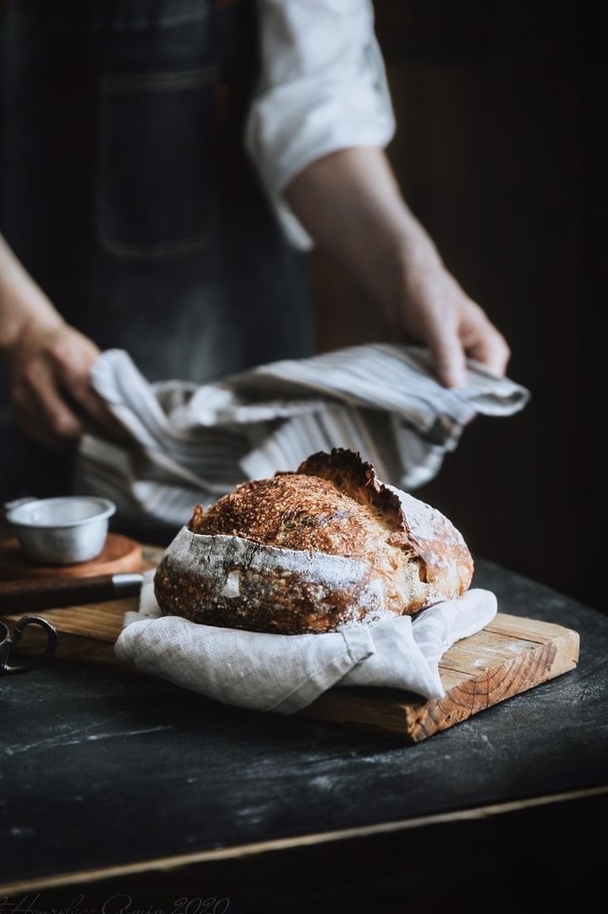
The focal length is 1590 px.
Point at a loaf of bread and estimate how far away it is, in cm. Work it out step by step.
Position in the image: (313, 552)
Edges: (157, 569), (463, 541)
Size in pixels = sqrt((463 - 157)^2 + (569 - 541)^2) = 307 px
Real size: about 21.5 cm
Depth = focal length * real size / size in pixels = 1590 * 21.5 / 307 = 111.4 cm
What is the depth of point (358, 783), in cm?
100.0
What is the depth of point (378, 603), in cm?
108.6
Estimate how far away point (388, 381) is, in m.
1.444
